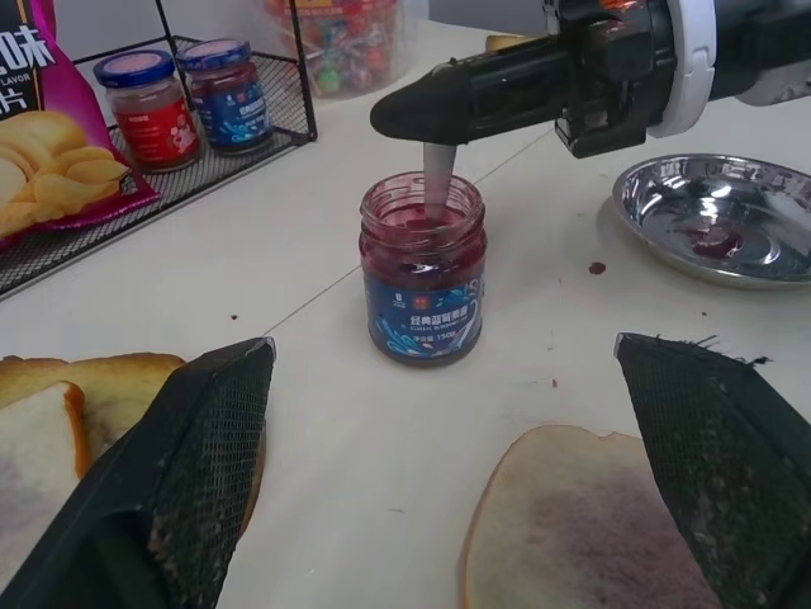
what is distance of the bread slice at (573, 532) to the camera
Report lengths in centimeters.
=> It's about 17.3cm away.
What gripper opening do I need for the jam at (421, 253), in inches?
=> Approximately 2.0in.
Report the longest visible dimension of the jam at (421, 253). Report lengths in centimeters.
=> It measures roughly 8.6cm.
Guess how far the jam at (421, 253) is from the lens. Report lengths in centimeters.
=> It's 20.2cm away.
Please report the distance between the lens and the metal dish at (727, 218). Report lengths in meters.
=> It's 0.320m away.
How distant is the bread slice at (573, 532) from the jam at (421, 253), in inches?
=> Looks like 4.6in.
